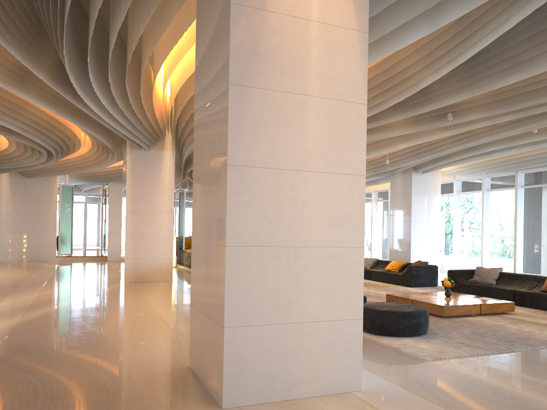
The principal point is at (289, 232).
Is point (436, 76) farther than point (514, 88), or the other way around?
point (514, 88)

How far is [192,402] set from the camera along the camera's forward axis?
3.77 m

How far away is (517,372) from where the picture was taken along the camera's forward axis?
4.77m

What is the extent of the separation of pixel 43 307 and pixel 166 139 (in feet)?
19.9

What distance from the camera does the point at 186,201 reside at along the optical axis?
30251mm

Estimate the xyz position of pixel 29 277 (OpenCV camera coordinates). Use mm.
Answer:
(-7220, 1264, 13141)

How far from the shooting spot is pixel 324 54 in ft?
13.0

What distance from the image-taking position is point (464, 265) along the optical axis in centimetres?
1744

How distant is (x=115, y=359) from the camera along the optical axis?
16.3 feet

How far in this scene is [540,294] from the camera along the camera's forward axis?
29.3 ft

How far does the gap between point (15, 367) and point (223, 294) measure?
2512mm

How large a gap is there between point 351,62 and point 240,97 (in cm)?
108

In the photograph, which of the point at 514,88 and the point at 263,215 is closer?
the point at 263,215

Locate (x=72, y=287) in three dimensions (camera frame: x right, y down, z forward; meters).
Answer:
(-5.10, 1.30, 11.14)

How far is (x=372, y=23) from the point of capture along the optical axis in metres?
5.44

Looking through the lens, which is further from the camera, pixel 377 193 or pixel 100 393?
pixel 377 193

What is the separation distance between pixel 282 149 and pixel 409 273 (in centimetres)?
937

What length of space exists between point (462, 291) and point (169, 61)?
779cm

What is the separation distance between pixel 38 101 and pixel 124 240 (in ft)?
16.8

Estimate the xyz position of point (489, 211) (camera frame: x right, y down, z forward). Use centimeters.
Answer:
(691, -72, 1640)

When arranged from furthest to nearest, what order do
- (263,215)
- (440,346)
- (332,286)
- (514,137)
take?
(514,137)
(440,346)
(332,286)
(263,215)

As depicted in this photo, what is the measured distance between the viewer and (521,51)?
243 inches

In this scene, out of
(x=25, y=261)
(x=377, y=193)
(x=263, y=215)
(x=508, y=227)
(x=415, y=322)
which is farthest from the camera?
(x=377, y=193)
